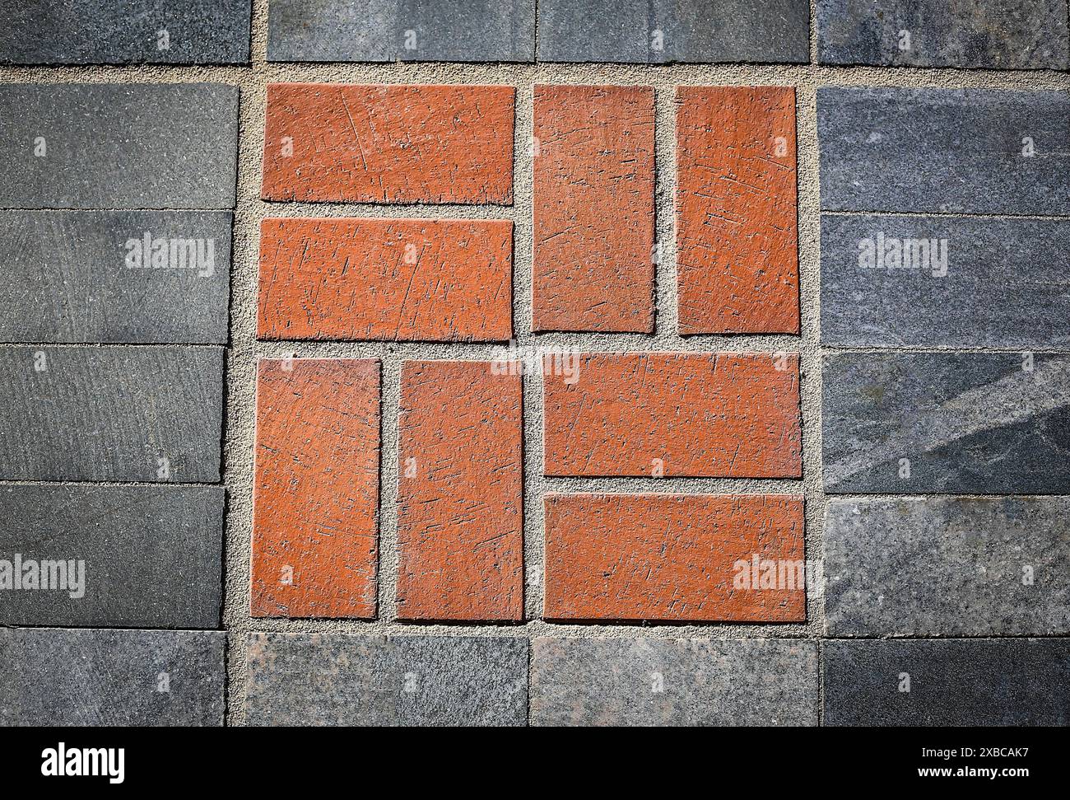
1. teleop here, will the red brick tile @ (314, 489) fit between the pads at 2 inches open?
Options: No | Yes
No
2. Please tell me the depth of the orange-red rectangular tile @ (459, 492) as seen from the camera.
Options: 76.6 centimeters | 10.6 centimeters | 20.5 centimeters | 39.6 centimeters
76.6 centimeters
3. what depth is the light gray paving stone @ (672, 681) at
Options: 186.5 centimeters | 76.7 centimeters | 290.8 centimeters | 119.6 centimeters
76.7 centimeters
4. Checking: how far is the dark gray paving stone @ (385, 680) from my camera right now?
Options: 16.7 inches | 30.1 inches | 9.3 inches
30.1 inches
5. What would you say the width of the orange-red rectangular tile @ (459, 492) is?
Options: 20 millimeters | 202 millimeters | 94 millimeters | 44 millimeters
94 millimeters
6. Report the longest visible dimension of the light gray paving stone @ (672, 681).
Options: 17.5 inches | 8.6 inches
8.6 inches
